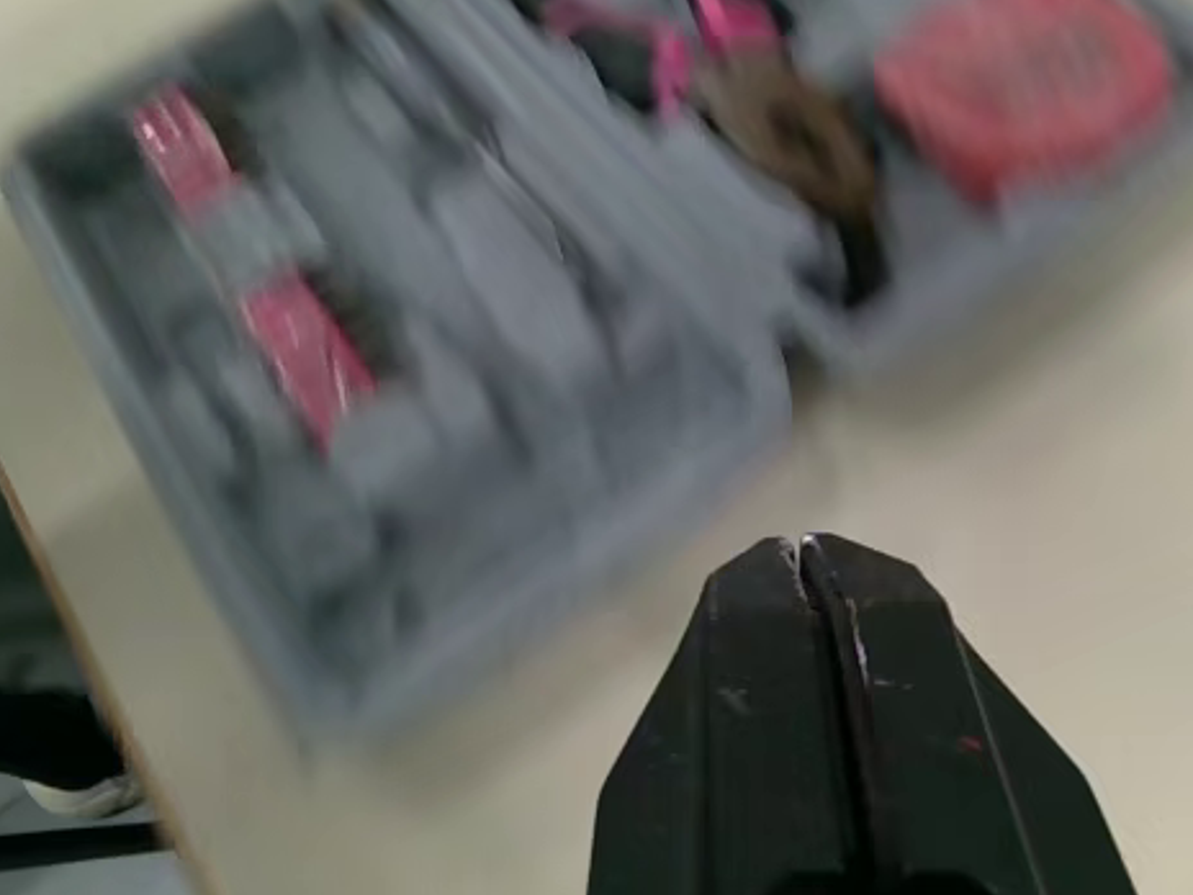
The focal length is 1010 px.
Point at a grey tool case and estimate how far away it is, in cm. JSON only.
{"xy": [587, 294], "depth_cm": 22.3}
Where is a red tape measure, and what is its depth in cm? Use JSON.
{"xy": [1027, 78], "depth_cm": 21.8}
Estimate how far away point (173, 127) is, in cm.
26.3
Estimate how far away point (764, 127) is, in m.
0.231
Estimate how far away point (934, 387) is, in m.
0.211
